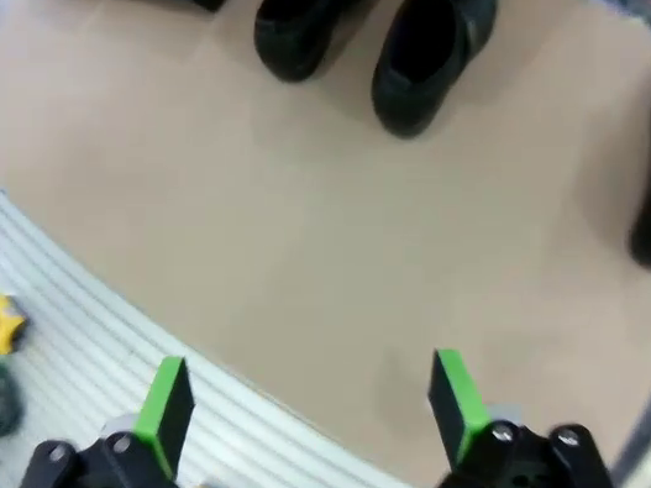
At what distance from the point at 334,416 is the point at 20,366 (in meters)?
0.61

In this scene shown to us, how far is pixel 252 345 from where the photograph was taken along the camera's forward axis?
1.509 ft

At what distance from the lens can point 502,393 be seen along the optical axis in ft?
1.34

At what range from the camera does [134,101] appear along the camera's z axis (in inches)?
21.06

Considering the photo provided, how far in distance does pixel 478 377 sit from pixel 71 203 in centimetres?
53.4

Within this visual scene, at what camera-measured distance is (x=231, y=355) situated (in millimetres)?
462

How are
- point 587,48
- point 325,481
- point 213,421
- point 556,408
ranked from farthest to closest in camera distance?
point 213,421
point 325,481
point 587,48
point 556,408

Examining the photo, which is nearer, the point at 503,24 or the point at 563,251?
the point at 563,251

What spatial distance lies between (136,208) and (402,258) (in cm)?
31.5

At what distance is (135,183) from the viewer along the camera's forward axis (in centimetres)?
51.5

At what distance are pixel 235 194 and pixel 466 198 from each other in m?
0.25

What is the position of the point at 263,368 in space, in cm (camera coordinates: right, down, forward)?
(-6.3, 13.0, 45.4)

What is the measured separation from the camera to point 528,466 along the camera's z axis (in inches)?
3.44

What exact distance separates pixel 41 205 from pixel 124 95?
0.634 ft

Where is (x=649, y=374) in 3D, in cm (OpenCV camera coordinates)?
(34.8, 14.1, 38.0)

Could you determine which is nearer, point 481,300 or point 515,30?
point 481,300

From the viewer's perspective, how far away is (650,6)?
3.777ft

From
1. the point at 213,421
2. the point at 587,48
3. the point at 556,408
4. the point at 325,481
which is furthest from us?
the point at 213,421

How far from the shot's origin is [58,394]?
64.3 cm

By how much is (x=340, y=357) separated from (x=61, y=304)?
1.677 ft

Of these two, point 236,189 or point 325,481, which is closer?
point 236,189

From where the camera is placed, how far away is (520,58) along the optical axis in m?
0.45

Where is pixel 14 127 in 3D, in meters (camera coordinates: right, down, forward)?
(-0.491, -0.183, 0.577)
